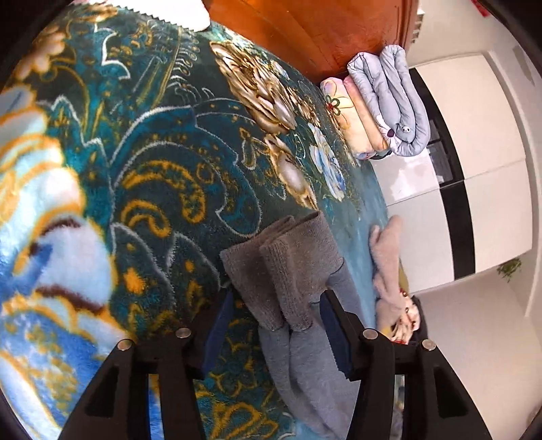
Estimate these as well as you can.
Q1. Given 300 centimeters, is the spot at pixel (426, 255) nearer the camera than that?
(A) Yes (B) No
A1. (A)

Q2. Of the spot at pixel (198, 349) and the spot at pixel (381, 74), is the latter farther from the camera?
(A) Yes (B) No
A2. (A)

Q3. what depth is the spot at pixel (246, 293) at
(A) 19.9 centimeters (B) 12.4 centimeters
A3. (B)

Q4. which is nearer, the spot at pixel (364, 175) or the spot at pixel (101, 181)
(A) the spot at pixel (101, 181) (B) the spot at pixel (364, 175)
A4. (A)

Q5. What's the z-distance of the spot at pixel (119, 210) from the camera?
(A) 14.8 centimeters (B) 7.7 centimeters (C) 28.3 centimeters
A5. (B)

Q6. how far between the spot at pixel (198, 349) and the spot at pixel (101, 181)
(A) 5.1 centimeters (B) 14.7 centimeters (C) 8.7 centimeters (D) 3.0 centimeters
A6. (C)

